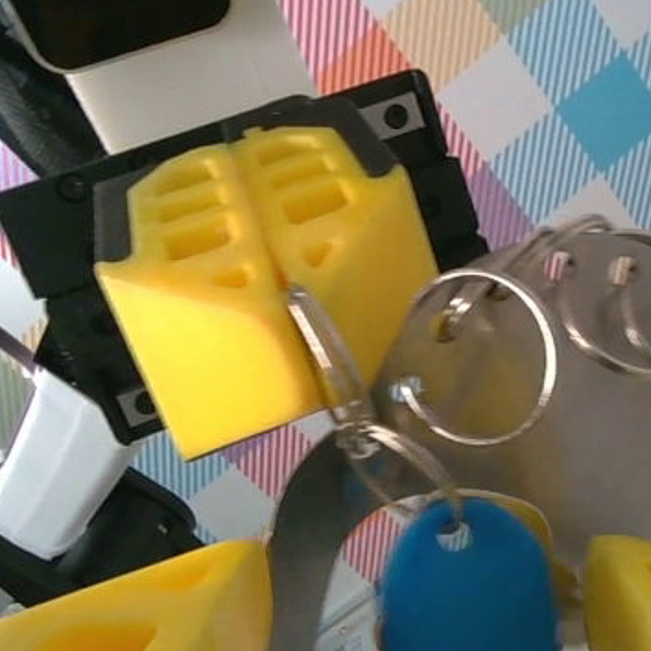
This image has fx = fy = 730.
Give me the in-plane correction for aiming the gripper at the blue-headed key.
0.5 cm right and 0.3 cm down
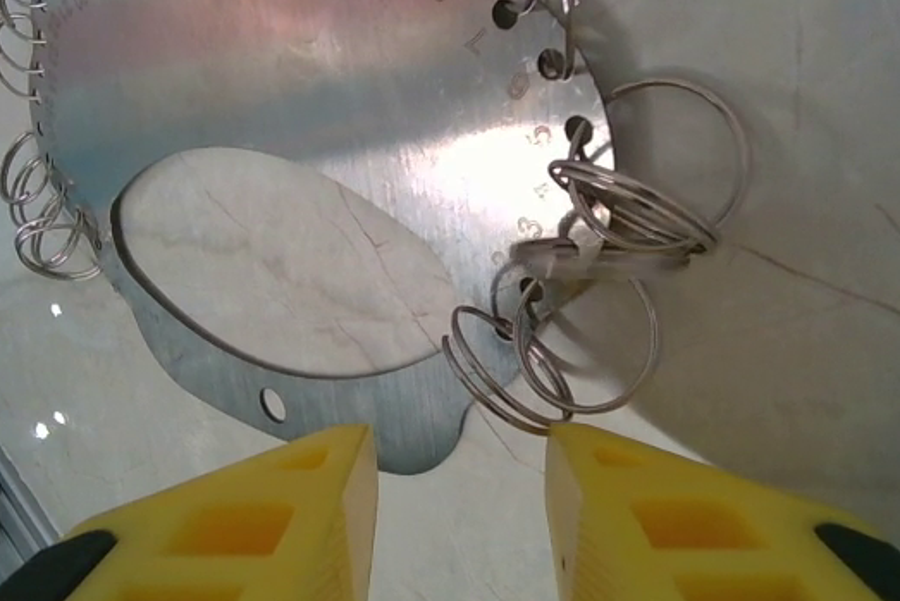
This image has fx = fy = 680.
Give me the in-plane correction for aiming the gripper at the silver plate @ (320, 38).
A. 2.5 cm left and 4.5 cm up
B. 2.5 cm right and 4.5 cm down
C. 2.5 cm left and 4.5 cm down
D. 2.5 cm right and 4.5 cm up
A
